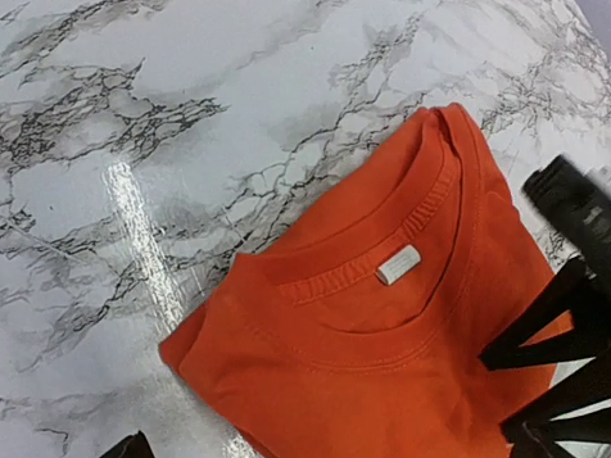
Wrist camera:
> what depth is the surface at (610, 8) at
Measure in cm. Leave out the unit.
47.0
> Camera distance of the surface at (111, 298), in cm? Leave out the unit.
19.4
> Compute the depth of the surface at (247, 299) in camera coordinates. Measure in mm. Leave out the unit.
197
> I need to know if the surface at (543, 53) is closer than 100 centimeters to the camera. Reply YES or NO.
YES
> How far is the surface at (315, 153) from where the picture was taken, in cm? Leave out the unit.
25.4
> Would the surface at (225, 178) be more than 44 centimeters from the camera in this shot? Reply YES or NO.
NO
